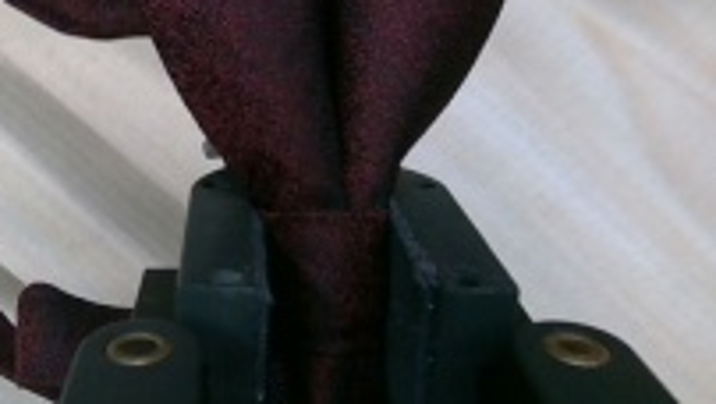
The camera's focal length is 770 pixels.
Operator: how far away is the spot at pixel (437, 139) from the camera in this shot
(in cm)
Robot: Looks like 19.7 cm.
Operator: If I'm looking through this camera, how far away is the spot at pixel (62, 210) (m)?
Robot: Looks like 0.175 m.
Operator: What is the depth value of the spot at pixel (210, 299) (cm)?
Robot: Maybe 7.6 cm.
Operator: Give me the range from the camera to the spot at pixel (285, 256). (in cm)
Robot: The camera is 9.3 cm from the spot at pixel (285, 256).
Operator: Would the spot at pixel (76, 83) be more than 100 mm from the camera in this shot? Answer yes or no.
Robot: yes
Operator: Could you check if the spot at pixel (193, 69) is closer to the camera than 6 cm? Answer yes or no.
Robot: no
